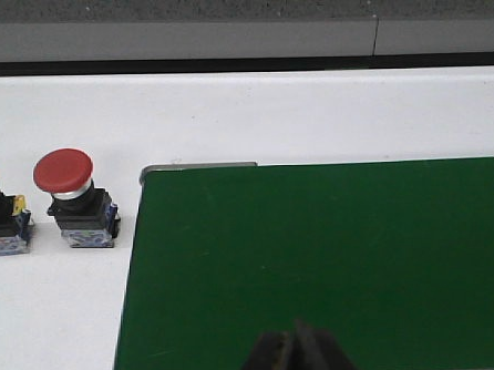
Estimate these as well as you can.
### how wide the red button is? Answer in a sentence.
That'd be about 0.037 meters.

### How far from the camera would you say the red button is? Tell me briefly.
Maybe 0.362 meters.

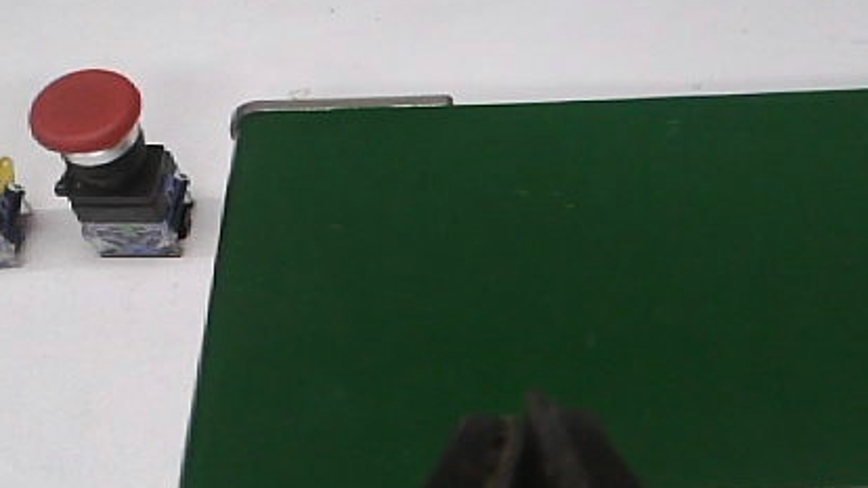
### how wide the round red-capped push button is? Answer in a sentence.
That'd be about 0.037 meters.

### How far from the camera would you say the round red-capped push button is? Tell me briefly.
Maybe 0.363 meters.

